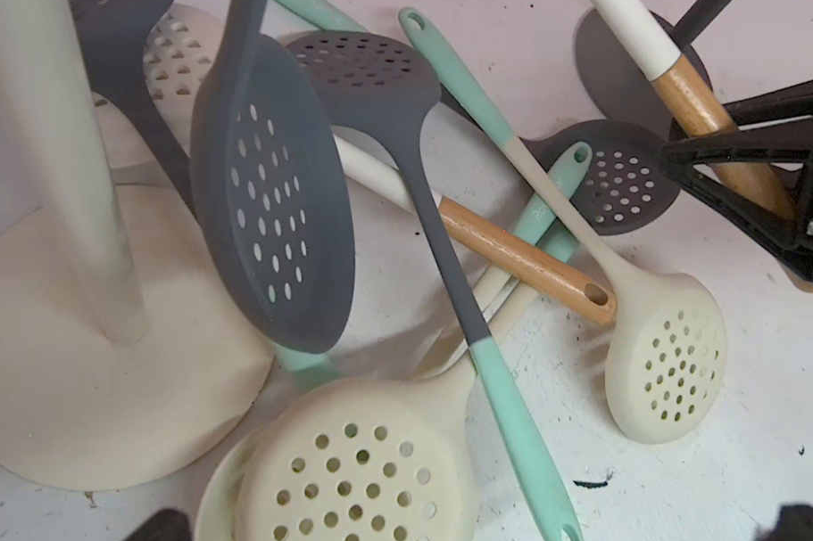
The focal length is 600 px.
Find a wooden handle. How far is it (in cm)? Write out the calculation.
Pixel: (551, 276)
Edges: (440, 212), (614, 313)
Size in pixels = √((614 − 440)² + (313 − 212)²) = 201 px
Real size ≈ 11.7 cm
Distance from the camera = focal length × real size / size in pixels = 600 × 11.7 / 201 = 34.9 cm
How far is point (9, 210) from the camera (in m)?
0.294
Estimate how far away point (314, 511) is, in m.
0.245
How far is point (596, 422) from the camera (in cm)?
37.2
